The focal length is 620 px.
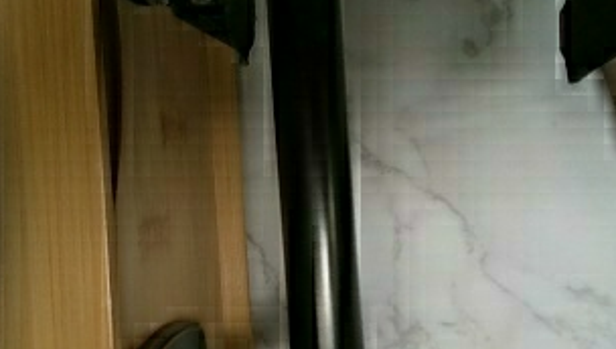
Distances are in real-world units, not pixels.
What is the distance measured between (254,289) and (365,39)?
11.5cm

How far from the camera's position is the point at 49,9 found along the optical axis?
0.473 feet

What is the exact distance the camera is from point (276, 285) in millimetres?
266

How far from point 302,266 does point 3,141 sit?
3.29 inches

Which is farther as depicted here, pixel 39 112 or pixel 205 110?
pixel 205 110

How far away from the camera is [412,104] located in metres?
0.260

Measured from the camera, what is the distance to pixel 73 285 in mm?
141

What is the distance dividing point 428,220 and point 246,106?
90 mm

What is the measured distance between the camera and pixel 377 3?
0.263 meters

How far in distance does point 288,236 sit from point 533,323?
12.6cm

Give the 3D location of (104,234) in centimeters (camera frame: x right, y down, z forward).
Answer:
(-4.6, 1.4, 14.1)

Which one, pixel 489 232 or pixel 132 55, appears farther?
pixel 489 232

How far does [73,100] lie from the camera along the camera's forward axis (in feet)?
0.468

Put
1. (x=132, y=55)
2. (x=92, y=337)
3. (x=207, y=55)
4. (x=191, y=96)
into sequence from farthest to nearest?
1. (x=207, y=55)
2. (x=191, y=96)
3. (x=132, y=55)
4. (x=92, y=337)

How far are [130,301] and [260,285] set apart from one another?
0.115 meters

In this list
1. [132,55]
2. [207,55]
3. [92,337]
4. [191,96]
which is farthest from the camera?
[207,55]

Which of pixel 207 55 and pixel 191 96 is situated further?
pixel 207 55

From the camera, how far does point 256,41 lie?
0.269m

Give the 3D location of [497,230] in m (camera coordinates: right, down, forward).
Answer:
(0.075, 0.022, 0.253)

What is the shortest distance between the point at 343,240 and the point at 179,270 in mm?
59

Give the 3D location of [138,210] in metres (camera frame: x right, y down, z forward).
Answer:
(-0.047, 0.010, 0.171)

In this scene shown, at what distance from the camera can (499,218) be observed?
0.831ft

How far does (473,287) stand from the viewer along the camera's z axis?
25.4 cm
